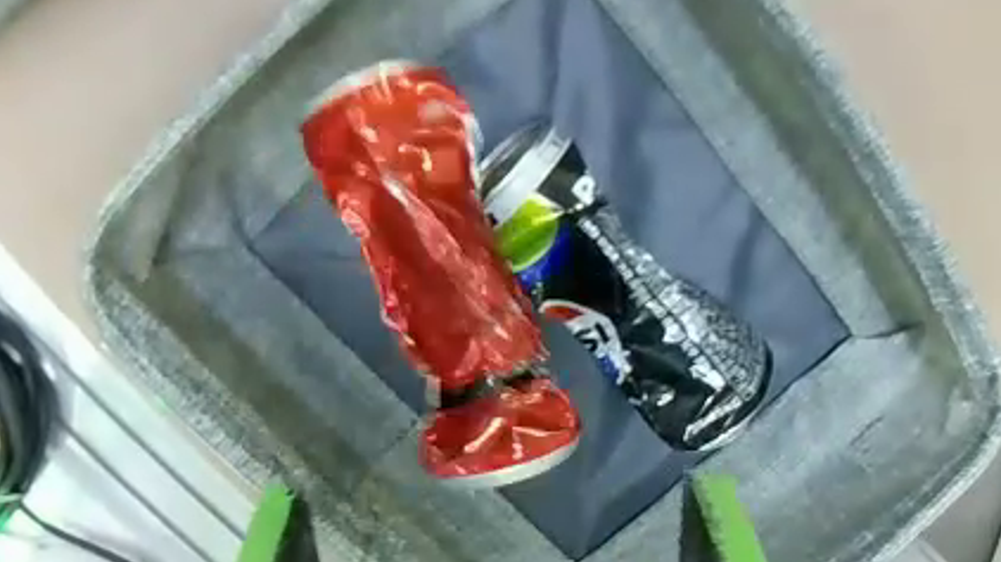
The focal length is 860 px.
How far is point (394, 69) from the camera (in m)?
0.238
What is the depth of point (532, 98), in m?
0.313
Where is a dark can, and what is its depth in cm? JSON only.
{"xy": [677, 352], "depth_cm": 29.3}
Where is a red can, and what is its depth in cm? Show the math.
Pixel: (392, 133)
Edge pixels: (365, 69), (519, 478)
Size in the image = √((519 - 365)² + (478 - 69)²) = 437 px
Real size ≈ 12.5 cm
Depth = focal length × real size / size in the image = 860 × 12.5 / 437 = 24.6 cm
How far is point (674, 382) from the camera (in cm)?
29.7
